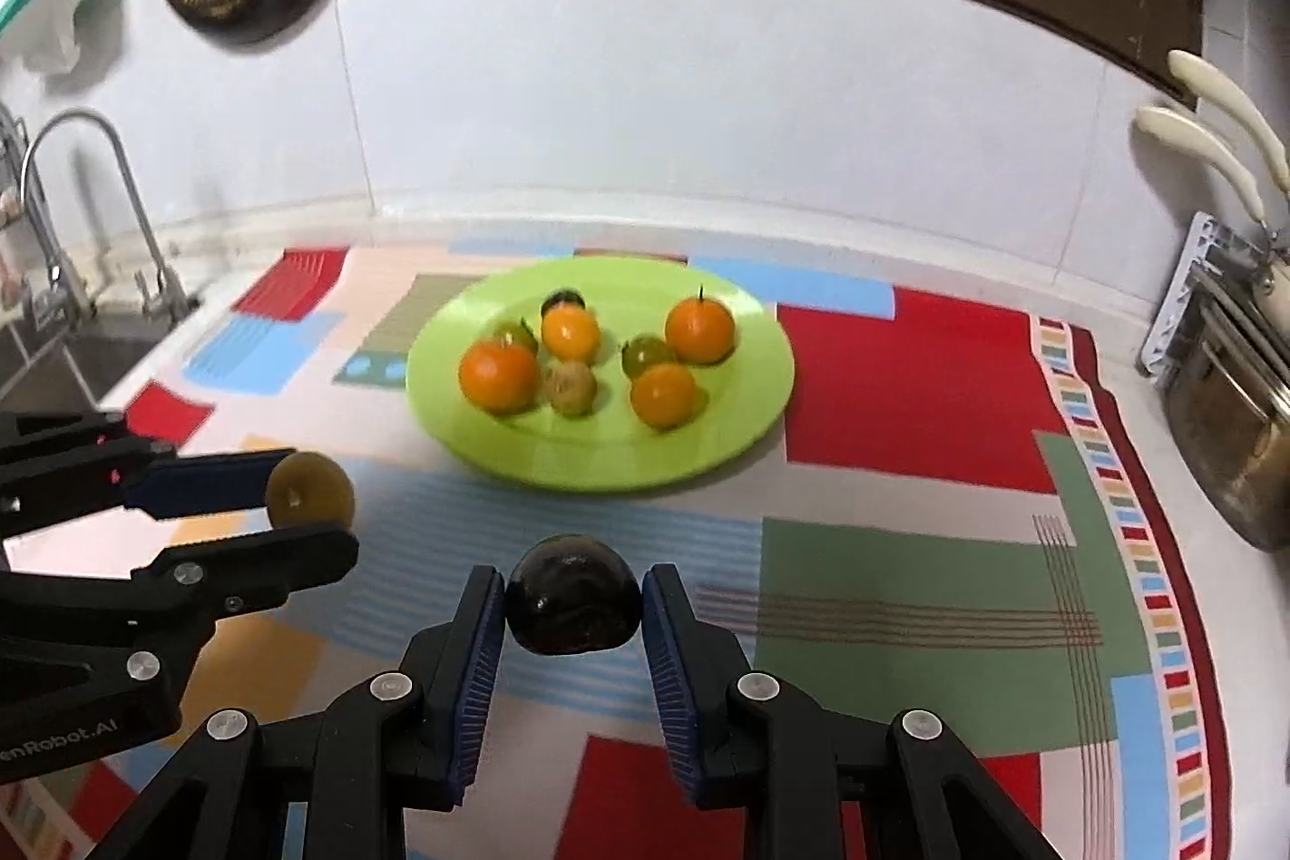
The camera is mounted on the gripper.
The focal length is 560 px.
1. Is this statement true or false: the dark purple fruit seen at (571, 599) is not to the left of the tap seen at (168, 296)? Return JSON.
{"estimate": "true"}
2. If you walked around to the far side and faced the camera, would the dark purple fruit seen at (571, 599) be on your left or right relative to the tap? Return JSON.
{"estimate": "left"}
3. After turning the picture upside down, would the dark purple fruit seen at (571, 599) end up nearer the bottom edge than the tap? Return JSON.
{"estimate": "no"}
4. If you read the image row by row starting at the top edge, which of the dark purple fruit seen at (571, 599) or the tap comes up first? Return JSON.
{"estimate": "the tap"}
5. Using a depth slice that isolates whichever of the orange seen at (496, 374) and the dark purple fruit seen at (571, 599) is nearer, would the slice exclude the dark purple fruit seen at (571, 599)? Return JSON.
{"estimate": "no"}
